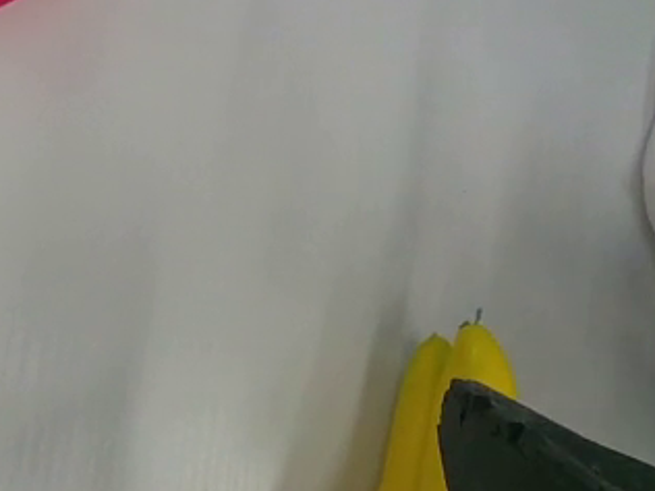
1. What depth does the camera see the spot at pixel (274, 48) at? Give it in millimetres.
Looks like 332 millimetres.
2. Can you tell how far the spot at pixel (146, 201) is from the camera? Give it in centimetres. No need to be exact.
The spot at pixel (146, 201) sits about 29 centimetres away.
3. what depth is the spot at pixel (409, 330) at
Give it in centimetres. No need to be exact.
I'd say 34 centimetres.
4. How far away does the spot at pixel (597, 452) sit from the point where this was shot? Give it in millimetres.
The depth is 108 millimetres.
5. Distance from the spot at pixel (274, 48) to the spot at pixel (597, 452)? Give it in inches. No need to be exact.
It's about 10 inches.
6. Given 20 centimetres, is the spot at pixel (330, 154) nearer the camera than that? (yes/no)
no
